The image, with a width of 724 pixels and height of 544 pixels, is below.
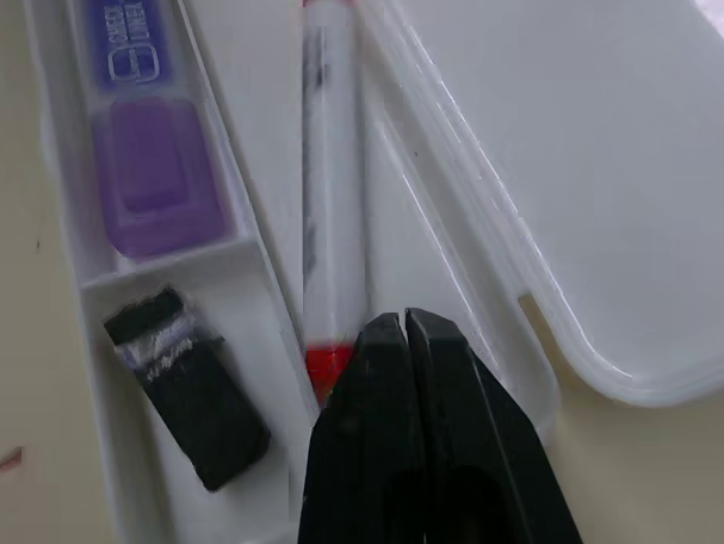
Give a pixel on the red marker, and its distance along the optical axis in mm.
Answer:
(330,216), 119 mm

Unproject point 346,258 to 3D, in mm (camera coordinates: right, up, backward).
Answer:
(-4, 3, -115)

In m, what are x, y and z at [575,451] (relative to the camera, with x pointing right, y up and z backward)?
(0.048, -0.041, -0.104)

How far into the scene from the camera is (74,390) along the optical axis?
0.335ft

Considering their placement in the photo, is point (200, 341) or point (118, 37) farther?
point (118, 37)

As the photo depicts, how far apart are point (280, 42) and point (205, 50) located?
0.076 ft

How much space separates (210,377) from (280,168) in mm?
58

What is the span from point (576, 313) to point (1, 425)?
0.134 meters

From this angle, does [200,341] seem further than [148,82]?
No

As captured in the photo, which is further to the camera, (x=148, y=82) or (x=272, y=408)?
(x=148, y=82)

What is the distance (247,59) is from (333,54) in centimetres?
2.7

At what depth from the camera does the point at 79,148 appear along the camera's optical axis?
5.05 inches

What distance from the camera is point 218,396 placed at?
99 mm

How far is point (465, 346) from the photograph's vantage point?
0.079m

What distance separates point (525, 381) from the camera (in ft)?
0.359

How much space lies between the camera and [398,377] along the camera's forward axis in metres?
0.073

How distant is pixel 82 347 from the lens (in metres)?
0.105

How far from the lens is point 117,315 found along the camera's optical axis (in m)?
0.106
